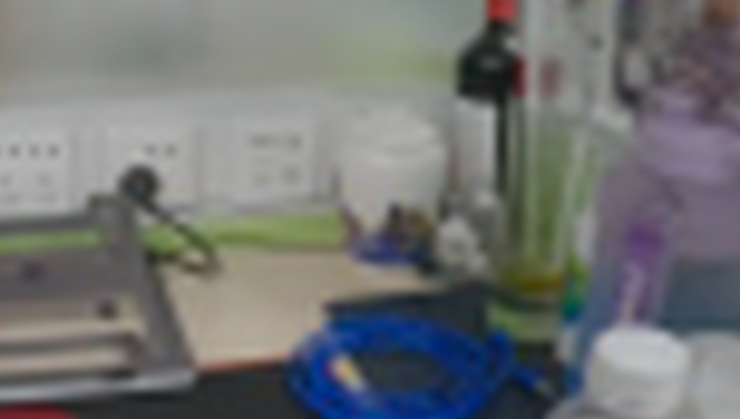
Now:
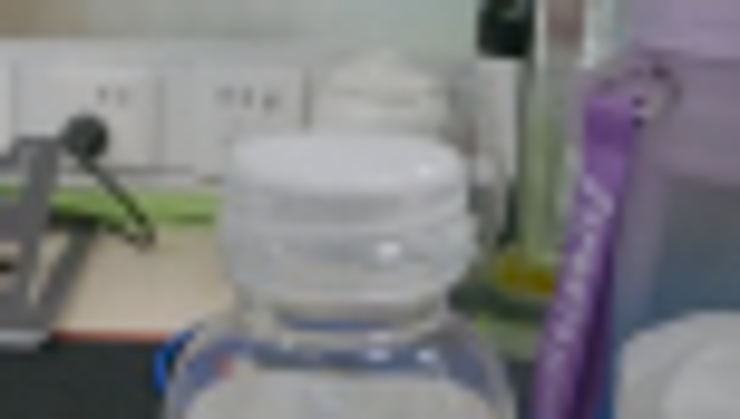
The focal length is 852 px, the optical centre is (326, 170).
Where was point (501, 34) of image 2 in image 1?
[479, 80]
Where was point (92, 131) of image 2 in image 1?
[146, 179]
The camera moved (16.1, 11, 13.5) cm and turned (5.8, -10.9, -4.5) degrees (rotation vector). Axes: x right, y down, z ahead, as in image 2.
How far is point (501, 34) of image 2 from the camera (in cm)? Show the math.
Same point in image 1: (479, 80)
Lens distortion: small
Without the rotation = (479, 80) rotated by (-5.8, 10.9, 4.5) degrees = (657, 184)
Disparity in x = 657 − 501 = 156 px
Pixels from centre = 657 − 326 = 331 px
Depth = (focal length × move right − pixels from centre × move ahead) ÷ disparity = (852 × 16.1 − 331 × 13.5) ÷ 156 = (13717.2 − 4468.5) ÷ 156 = 9248.7 ÷ 156 = 59.3 cm
